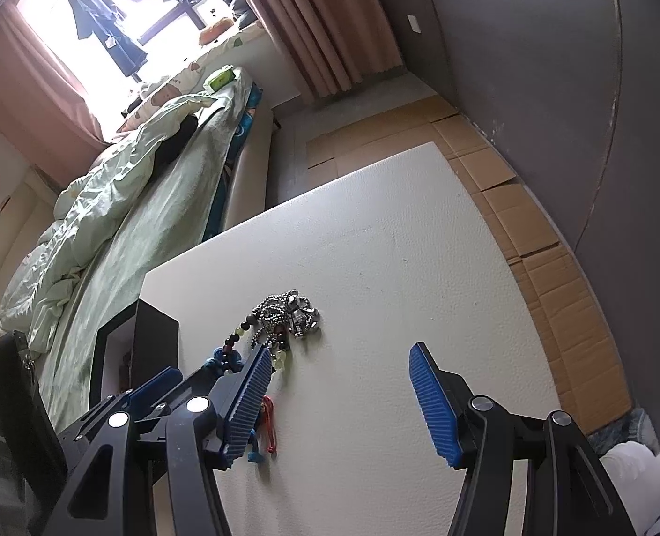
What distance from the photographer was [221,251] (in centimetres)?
31.9

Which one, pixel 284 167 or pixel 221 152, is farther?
pixel 284 167

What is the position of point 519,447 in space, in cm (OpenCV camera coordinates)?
(5.3, 5.0, 5.6)

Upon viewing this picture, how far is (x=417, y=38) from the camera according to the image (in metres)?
0.918

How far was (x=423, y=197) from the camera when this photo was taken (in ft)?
0.753

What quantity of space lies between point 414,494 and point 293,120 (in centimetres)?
171.7

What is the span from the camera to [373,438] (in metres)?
0.151

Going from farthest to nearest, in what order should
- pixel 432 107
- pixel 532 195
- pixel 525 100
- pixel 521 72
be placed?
pixel 432 107 → pixel 532 195 → pixel 525 100 → pixel 521 72

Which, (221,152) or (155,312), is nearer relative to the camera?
(155,312)

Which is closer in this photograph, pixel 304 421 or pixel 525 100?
pixel 304 421

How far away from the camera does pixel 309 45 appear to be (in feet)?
3.710

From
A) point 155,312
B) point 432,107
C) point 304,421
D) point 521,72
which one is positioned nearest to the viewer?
point 304,421

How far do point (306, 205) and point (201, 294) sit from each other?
5.88 inches

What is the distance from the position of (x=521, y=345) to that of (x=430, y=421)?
0.095 metres

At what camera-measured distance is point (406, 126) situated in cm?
104.5

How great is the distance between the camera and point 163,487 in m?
0.180

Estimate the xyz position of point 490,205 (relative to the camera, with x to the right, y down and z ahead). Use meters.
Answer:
(0.440, -0.176, 0.695)

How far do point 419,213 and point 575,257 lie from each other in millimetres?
588

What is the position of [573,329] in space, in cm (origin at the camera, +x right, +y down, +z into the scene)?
(51.6, 12.7, 43.9)

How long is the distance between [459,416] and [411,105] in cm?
135.8

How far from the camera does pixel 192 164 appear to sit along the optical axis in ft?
2.046

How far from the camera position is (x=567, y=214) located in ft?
1.624

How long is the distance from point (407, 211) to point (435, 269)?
6.2cm
